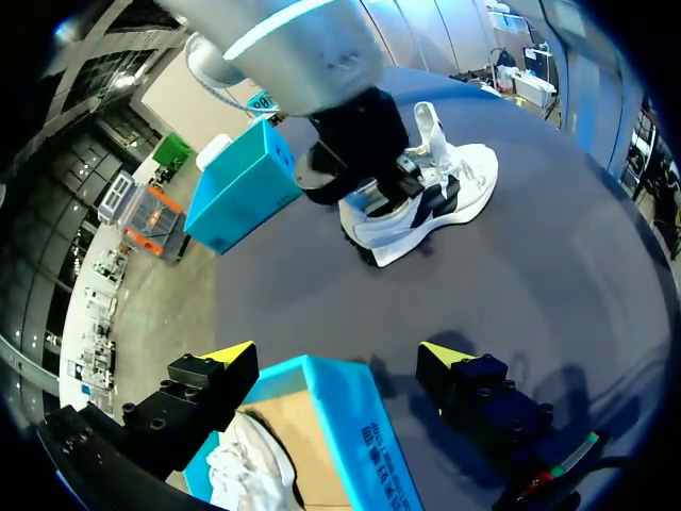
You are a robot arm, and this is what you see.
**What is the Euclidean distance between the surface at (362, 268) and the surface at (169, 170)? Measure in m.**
7.437

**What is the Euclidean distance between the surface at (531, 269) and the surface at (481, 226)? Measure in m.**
0.105

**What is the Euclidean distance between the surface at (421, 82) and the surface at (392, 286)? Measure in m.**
0.749

